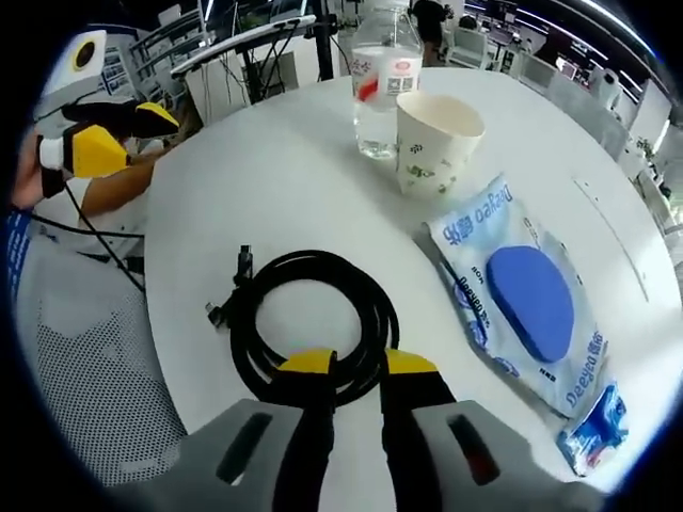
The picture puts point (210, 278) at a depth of 0.16 m.
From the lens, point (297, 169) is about 0.21 m away.
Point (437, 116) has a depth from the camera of 0.15 m.
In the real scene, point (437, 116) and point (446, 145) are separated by 0.05 m, point to point.
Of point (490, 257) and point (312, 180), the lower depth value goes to point (490, 257).
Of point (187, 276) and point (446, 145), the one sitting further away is point (187, 276).
